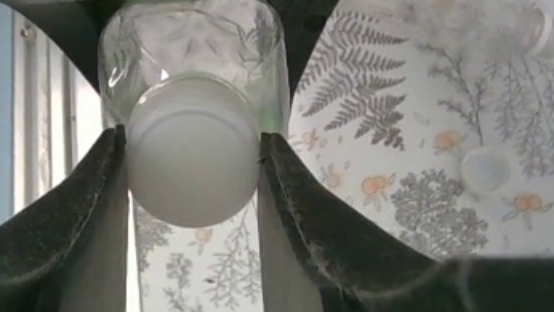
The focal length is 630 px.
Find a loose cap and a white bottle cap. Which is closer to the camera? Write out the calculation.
Loose cap: at (487, 168), depth ≈ 41.1 cm
White bottle cap: at (191, 151), depth ≈ 14.3 cm
Compare the depths: 14.3 < 41.1
Answer: white bottle cap
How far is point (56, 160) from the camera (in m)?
0.462
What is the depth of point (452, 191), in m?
0.415
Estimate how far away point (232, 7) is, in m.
0.183
